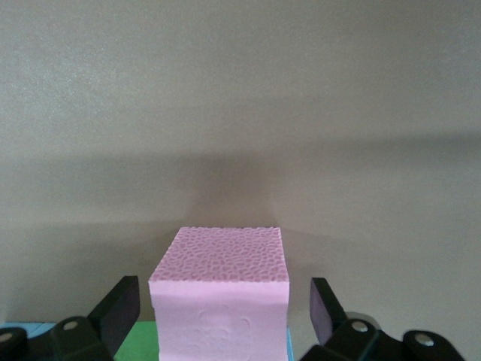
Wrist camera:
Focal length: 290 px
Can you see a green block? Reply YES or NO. YES.
